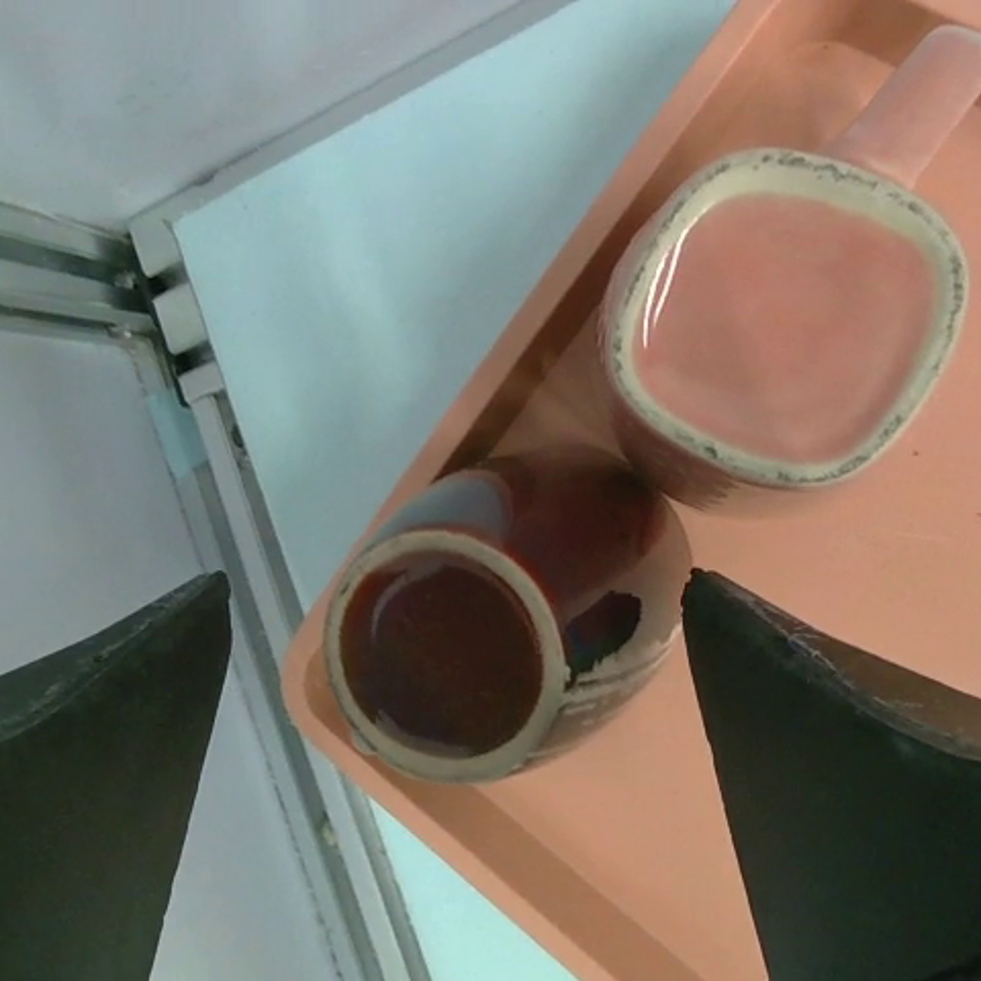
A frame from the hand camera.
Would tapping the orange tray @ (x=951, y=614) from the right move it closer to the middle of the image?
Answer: yes
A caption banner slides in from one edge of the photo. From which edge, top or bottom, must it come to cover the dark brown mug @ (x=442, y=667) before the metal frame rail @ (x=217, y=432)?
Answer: bottom
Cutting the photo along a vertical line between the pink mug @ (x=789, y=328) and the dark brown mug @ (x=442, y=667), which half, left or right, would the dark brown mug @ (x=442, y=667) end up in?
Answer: left
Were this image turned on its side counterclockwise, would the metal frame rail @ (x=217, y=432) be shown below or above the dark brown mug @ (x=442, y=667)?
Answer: below
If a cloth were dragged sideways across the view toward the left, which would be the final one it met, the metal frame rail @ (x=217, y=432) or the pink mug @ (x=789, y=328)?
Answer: the metal frame rail
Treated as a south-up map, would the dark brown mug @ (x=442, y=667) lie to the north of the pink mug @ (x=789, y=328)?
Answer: yes
